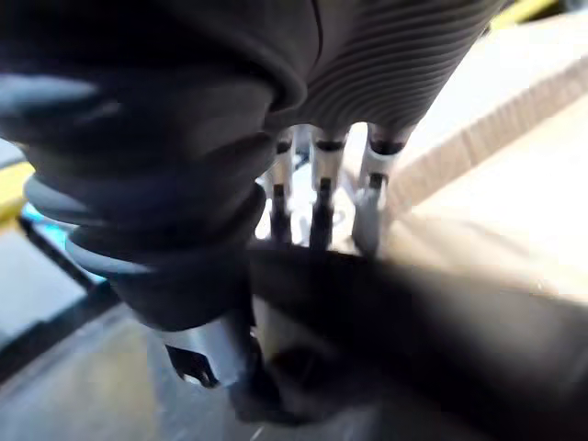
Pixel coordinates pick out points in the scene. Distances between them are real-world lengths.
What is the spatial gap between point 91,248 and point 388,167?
4.38 inches

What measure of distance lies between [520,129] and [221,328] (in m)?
0.227

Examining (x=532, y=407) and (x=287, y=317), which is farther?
(x=287, y=317)

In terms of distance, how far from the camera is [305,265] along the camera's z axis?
133 mm

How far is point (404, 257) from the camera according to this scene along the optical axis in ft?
0.505

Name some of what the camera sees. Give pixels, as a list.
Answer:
- housing [442, 311]

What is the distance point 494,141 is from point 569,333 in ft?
0.480

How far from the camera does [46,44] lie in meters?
0.037

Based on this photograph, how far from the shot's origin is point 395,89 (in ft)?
0.250

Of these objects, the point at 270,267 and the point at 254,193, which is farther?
the point at 270,267

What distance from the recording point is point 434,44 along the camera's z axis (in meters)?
0.063

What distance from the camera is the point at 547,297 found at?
10.8 cm

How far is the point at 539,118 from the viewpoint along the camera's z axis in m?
0.186

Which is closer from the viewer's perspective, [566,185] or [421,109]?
[421,109]

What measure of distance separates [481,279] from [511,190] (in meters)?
0.078

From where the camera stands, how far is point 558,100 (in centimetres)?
18.2

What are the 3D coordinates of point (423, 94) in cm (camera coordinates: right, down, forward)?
(3.9, -3.9, 8.0)

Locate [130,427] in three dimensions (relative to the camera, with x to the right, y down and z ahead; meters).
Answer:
(-0.081, 0.102, 0.142)
